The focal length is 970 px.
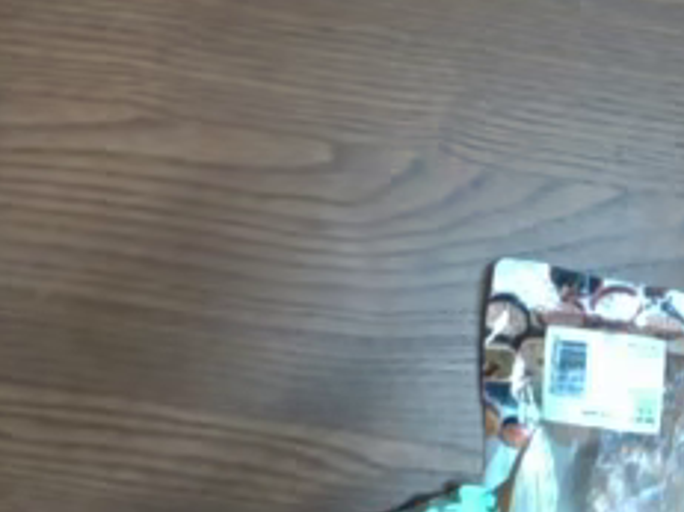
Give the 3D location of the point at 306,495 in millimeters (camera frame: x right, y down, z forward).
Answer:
(-15, 102, 407)

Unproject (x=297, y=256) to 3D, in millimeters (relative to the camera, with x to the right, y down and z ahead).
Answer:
(-19, 0, 419)

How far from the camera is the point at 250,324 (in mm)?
415

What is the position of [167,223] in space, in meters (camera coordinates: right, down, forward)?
(-0.074, -0.014, 0.420)

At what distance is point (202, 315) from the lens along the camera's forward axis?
1.363 feet

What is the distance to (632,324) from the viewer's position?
407 millimetres

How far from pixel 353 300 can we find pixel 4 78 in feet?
0.59

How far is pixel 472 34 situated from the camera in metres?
0.43

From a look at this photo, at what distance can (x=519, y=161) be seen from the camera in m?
0.43

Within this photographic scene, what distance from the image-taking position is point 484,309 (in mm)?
418

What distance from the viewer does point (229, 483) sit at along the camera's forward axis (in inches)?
16.02

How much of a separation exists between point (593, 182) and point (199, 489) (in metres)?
0.22

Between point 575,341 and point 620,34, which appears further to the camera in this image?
point 620,34

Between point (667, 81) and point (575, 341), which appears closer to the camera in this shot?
point (575, 341)

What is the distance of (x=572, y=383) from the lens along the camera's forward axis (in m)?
0.39

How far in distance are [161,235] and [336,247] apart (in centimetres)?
7.5

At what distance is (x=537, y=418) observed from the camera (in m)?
0.40

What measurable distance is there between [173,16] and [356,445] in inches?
8.05

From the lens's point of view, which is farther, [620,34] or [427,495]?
[620,34]

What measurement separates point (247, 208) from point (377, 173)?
0.06 m

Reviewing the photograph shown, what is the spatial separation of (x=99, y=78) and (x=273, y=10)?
82 millimetres
